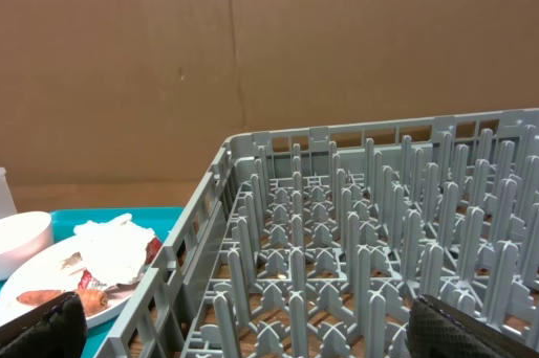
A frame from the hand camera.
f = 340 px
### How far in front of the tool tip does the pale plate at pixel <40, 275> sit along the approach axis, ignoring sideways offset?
The pale plate at pixel <40, 275>: 27.1 cm.

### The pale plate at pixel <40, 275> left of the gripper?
yes

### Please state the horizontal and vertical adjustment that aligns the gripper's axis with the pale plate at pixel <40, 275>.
The gripper should go 26.4 cm to the left and 21.2 cm down.

